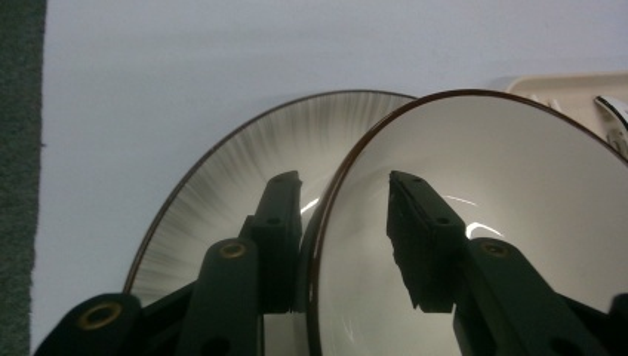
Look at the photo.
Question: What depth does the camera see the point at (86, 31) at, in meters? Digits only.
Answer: 0.153

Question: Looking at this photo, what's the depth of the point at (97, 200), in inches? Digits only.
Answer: 5.1

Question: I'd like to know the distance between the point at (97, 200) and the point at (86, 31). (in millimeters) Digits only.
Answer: 86

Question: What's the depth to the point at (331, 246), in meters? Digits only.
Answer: 0.137

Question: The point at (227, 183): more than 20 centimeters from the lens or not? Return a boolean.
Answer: false

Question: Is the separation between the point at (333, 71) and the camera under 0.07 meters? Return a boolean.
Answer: false

